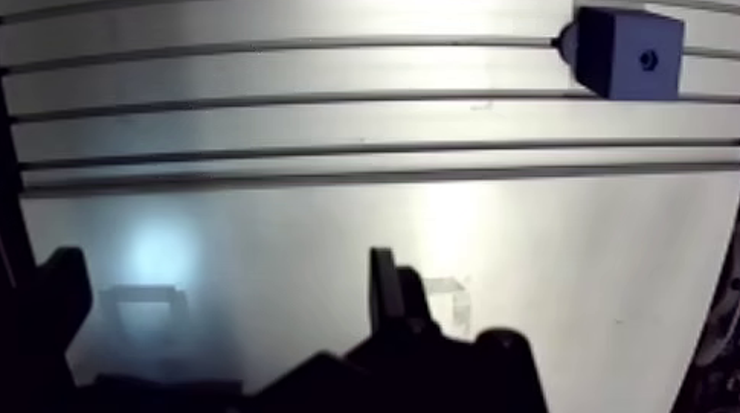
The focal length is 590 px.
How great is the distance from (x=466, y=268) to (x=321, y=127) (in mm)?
207

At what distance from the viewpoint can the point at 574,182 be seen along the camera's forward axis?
1.848 ft

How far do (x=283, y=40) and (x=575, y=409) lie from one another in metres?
0.577

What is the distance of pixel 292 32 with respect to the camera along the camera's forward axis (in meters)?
0.490

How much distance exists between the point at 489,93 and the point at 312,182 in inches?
7.29

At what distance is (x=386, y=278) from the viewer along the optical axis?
0.148 m

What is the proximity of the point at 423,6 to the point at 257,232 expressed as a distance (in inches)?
10.27

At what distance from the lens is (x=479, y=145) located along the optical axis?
55.4 cm

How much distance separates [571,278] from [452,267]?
0.460 feet

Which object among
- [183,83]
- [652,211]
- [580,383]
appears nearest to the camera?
[183,83]

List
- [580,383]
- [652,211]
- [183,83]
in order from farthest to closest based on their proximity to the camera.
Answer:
[580,383] > [652,211] > [183,83]

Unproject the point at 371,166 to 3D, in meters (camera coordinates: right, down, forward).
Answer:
(0.001, -0.037, 0.551)

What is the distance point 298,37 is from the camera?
0.492 meters

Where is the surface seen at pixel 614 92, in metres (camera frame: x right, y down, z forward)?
(0.211, -0.097, 0.466)

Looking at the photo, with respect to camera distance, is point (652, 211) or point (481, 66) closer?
point (481, 66)

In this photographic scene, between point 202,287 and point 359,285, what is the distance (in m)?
0.160

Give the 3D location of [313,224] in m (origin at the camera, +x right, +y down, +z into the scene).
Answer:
(-0.054, 0.017, 0.556)

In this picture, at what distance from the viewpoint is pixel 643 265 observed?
0.617 meters

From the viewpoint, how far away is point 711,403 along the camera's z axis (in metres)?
1.882

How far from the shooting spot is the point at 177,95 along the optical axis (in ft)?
1.647

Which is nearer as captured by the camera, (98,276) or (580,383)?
(98,276)

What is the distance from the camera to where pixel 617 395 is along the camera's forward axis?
0.700 m

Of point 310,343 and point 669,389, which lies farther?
point 669,389
